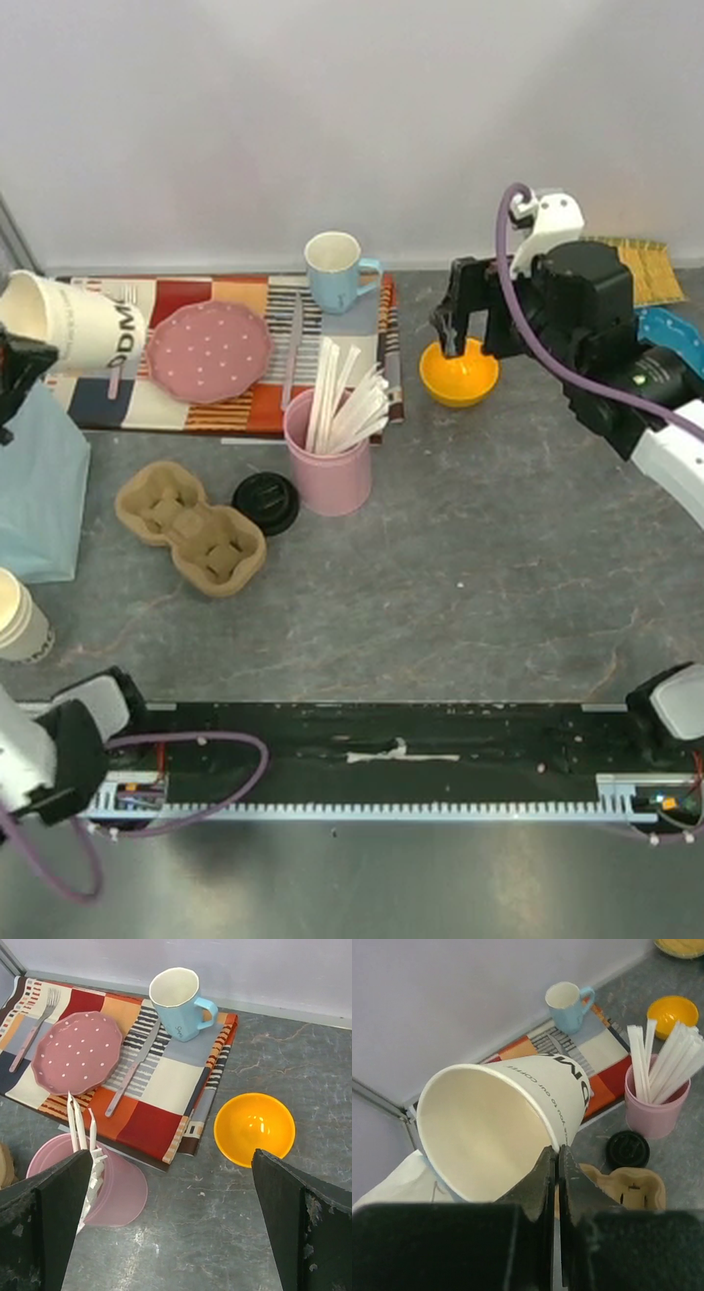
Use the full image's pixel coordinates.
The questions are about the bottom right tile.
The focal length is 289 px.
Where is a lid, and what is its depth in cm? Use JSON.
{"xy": [627, 1148], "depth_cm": 58.2}
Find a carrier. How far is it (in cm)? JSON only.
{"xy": [637, 1189], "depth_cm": 55.2}
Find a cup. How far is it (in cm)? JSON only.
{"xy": [506, 1123], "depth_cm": 20.4}
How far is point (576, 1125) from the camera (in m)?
0.179
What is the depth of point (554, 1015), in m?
0.692
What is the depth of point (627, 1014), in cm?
75.6
